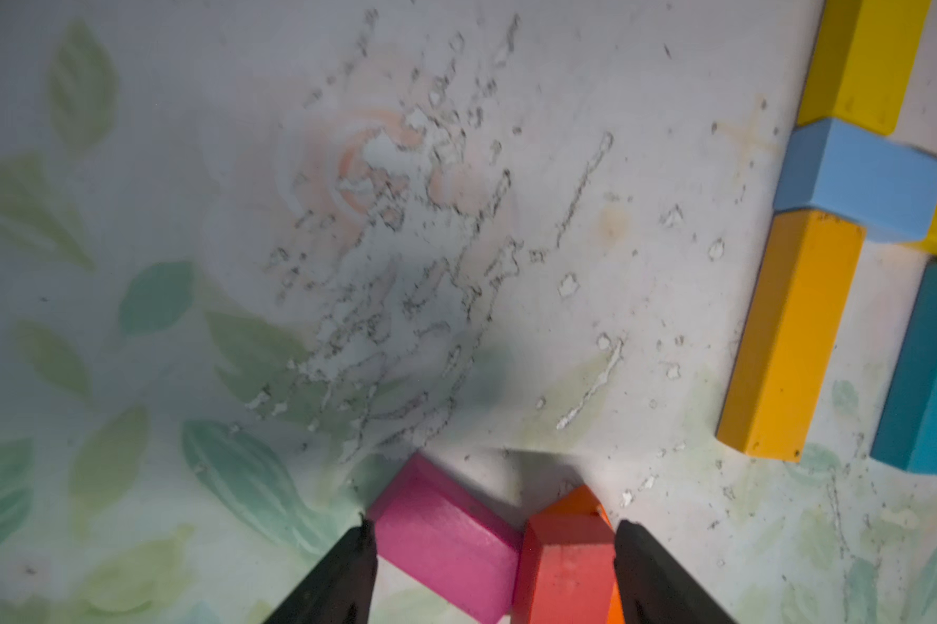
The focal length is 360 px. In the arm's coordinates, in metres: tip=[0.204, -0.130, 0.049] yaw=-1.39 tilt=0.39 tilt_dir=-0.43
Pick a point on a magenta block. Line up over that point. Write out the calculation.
Magenta block: pixel (442, 545)
Going straight down, the gripper lands at: (473, 456)
Error right in the picture ~ -0.012 m
Error up in the picture ~ -0.022 m
Picture right, in the arm's axes = (cos(yaw), sin(yaw)) = (cos(-1.39), sin(-1.39)) = (0.180, -0.984)
Picture up, in the arm's axes = (-sin(yaw), cos(yaw)) = (0.984, 0.180)
Move = error right * picture right + error up * picture up = -0.012 * (0.180, -0.984) + (-0.022) * (0.984, 0.180) = (-0.024, 0.008) m
New position = tip + move = (0.204, -0.130) + (-0.024, 0.008) = (0.180, -0.122) m
Distance to move = sqrt((-0.024)**2 + 0.008**2) = 0.025 m
Lined up to begin with (within 0.02 m)? 0.025 >= 0.02, so no
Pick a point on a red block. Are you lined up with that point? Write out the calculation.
Red block: pixel (564, 561)
Going straight down, the gripper lands at: (473, 456)
Error right in the picture ~ 0.026 m
Error up in the picture ~ -0.025 m
Picture right, in the arm's axes = (cos(yaw), sin(yaw)) = (cos(-1.39), sin(-1.39)) = (0.180, -0.984)
Picture up, in the arm's axes = (-sin(yaw), cos(yaw)) = (0.984, 0.180)
Move = error right * picture right + error up * picture up = 0.026 * (0.180, -0.984) + (-0.025) * (0.984, 0.180) = (-0.020, -0.030) m
New position = tip + move = (0.204, -0.130) + (-0.020, -0.030) = (0.184, -0.160) m
Distance to move = sqrt((-0.020)**2 + (-0.030)**2) = 0.036 m
Lined up (within 0.02 m)? 0.036 >= 0.02, so no
